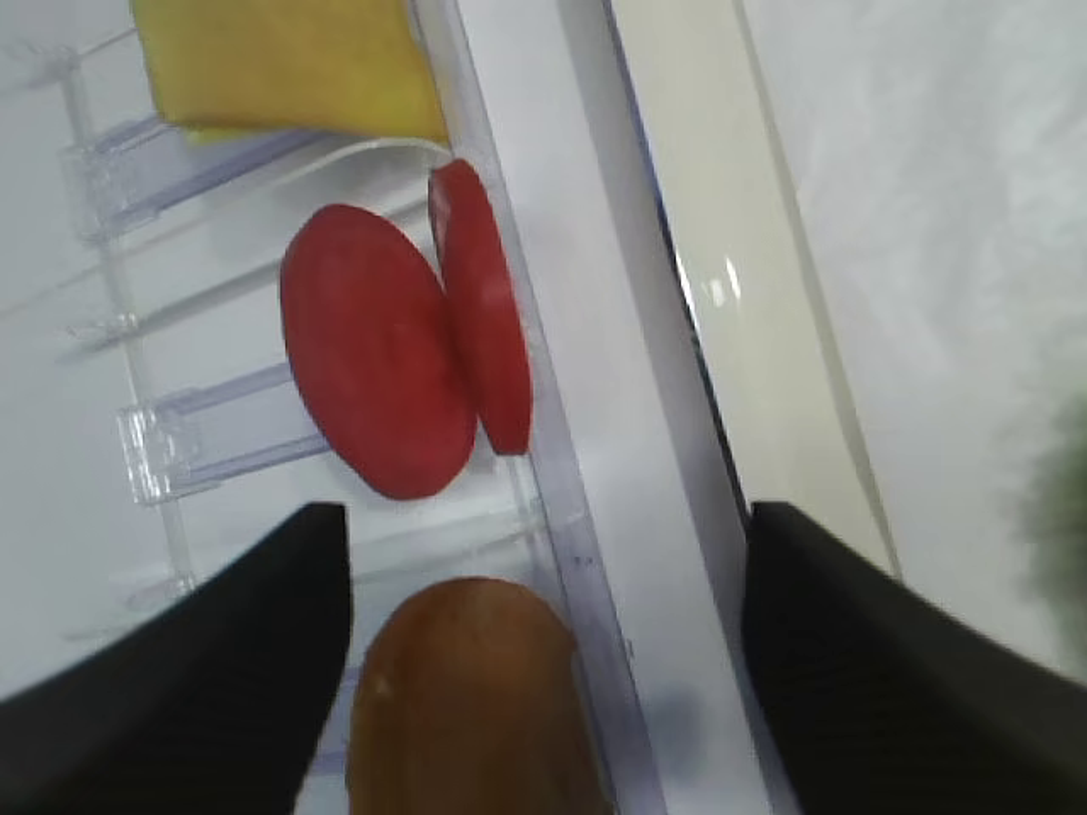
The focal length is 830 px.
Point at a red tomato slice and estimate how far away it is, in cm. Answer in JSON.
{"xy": [367, 330], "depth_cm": 22.5}
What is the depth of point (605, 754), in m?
0.258
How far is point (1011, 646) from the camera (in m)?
0.217
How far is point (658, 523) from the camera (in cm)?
25.6
